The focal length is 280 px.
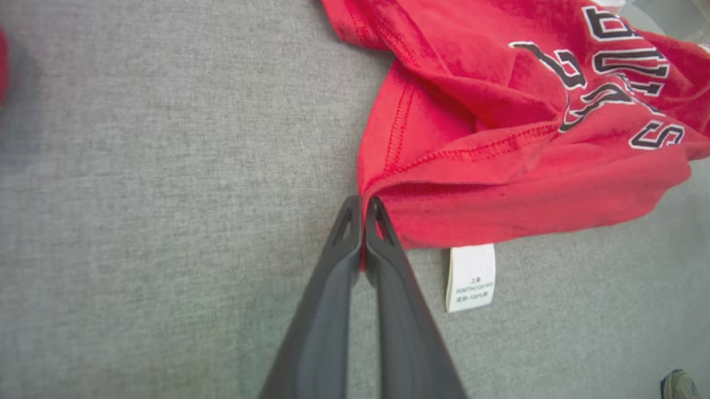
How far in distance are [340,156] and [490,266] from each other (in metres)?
0.092

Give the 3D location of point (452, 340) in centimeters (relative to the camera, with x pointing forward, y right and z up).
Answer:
(13.0, 4.6, -6.7)

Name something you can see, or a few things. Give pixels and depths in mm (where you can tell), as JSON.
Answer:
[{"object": "red hem", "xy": [445, 165], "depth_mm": 122}, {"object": "shoe", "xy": [677, 384]}, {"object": "white care label", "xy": [471, 276], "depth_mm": 132}]

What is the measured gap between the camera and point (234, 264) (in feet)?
0.351

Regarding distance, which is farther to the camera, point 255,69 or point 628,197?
point 628,197

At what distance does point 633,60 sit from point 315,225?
0.297 m

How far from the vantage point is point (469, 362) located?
13.1 centimetres

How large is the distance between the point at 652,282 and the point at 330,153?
256 mm

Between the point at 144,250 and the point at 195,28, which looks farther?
the point at 195,28

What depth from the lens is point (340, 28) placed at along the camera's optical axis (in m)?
0.145

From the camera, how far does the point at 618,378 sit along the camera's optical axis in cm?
16.6

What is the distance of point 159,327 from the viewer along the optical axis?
9.5cm

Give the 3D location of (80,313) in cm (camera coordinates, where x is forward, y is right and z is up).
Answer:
(8.8, -9.3, -3.9)

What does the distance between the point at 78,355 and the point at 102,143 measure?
0.076 metres

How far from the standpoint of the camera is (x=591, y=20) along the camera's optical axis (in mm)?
214

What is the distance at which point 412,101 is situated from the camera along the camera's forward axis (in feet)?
0.490

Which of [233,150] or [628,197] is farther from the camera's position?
[628,197]

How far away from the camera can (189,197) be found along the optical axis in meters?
0.107
